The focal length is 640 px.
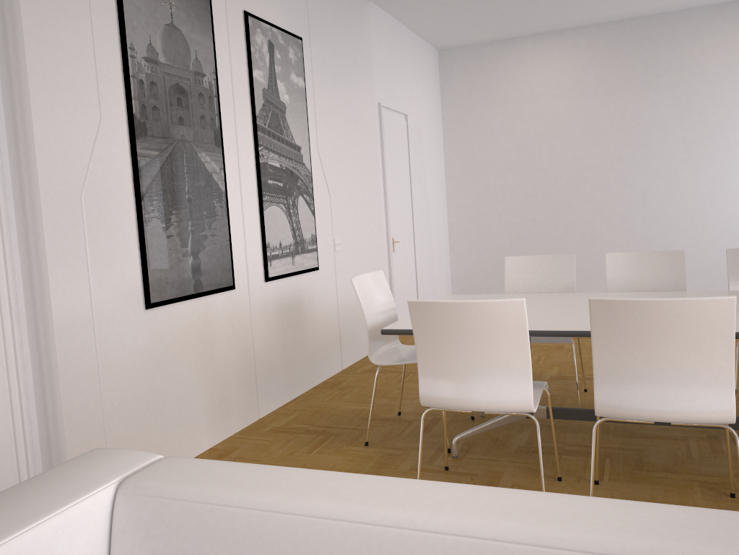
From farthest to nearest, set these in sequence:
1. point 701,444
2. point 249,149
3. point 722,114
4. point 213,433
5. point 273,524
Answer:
point 722,114 > point 249,149 > point 213,433 > point 701,444 > point 273,524

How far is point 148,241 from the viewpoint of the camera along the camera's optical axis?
3.26m

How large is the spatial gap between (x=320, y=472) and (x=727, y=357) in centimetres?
177

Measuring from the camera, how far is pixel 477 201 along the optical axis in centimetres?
893

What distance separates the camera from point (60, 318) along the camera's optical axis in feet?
9.10

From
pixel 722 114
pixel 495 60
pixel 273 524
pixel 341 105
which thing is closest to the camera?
pixel 273 524

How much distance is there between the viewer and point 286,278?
15.0 ft

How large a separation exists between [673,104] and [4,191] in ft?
24.9

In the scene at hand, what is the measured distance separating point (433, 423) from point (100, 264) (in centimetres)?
209

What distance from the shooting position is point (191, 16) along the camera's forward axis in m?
3.64

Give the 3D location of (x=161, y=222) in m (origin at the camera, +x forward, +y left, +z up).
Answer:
(3.36, 1.09, 0.22)

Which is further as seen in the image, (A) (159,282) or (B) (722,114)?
(B) (722,114)

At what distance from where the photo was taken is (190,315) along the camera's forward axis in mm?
3576

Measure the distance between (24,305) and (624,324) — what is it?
248cm

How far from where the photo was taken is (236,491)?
3.37 ft

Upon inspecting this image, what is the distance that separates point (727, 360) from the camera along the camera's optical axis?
2242mm

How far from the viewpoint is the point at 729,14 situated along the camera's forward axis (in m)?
7.57

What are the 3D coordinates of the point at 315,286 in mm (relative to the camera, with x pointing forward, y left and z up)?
(4963, 423, -174)

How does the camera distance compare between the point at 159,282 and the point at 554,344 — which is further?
the point at 554,344

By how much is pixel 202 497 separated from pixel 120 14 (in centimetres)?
282

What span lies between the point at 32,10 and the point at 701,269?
7.71 m

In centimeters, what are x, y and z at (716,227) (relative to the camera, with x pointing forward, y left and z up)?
(783, -425, 44)

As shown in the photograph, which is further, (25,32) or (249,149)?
(249,149)
